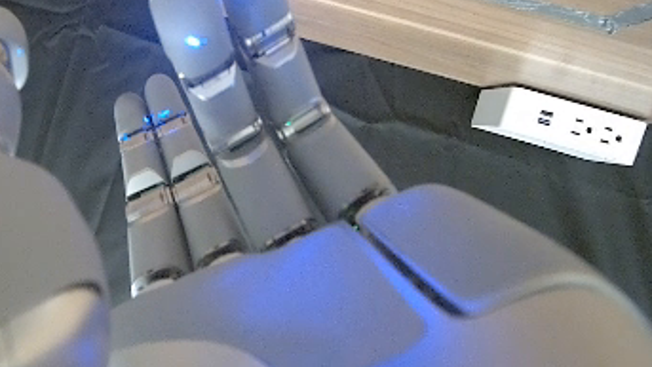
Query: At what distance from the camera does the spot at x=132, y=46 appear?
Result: Close to 50.2 cm.
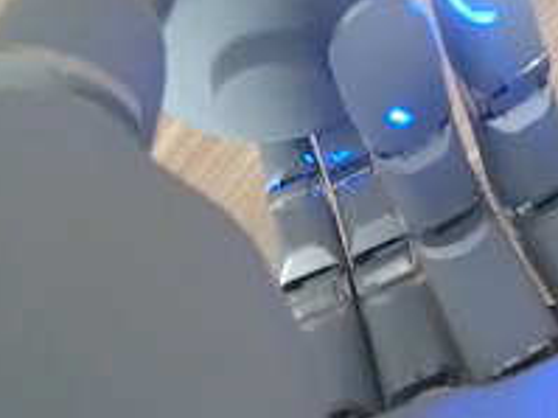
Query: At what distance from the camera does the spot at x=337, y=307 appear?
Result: Close to 12.9 cm.
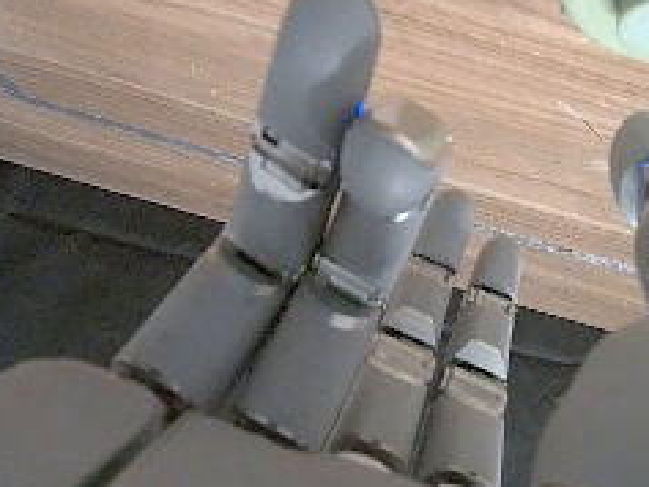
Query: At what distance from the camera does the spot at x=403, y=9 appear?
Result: Close to 23.9 cm.
